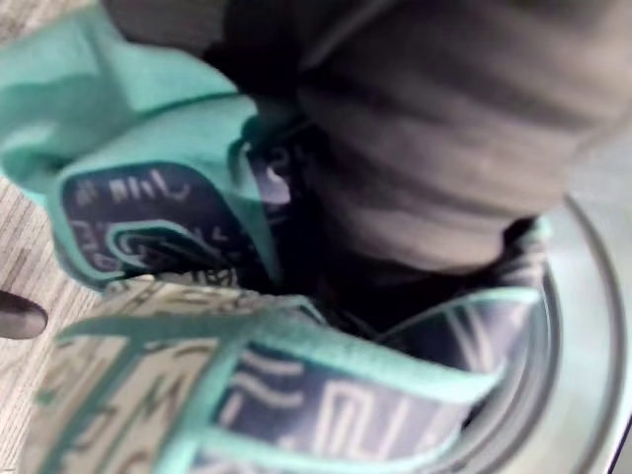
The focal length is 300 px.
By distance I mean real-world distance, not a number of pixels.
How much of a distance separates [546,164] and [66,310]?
69.6 cm

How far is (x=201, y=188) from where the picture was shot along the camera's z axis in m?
0.069

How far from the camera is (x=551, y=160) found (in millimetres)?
54

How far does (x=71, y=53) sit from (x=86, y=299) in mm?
607

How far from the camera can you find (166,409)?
42mm

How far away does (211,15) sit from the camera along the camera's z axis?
0.214 ft

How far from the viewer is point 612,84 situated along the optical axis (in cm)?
4.6

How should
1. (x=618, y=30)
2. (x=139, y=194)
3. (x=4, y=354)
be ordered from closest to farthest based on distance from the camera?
1. (x=618, y=30)
2. (x=139, y=194)
3. (x=4, y=354)

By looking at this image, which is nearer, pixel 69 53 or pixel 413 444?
pixel 413 444

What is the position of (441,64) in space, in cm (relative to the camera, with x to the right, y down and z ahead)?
(1.8, -2.8, 4.5)

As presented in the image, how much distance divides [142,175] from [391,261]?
5.9cm

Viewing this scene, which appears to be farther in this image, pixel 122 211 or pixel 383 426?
pixel 122 211

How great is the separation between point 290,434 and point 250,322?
0.054 feet

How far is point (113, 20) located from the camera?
0.248 ft

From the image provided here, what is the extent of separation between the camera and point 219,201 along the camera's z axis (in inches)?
2.79

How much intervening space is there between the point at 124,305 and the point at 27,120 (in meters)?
0.066

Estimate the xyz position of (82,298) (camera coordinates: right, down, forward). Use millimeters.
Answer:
(-432, 93, 538)

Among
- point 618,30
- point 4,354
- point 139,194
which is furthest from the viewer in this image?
point 4,354

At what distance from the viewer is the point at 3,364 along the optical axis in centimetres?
49.0

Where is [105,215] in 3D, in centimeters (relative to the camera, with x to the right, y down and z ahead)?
(-5.2, -0.7, 7.1)

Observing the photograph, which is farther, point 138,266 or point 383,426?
point 138,266

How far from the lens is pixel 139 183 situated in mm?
68

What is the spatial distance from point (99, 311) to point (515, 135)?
0.275 feet
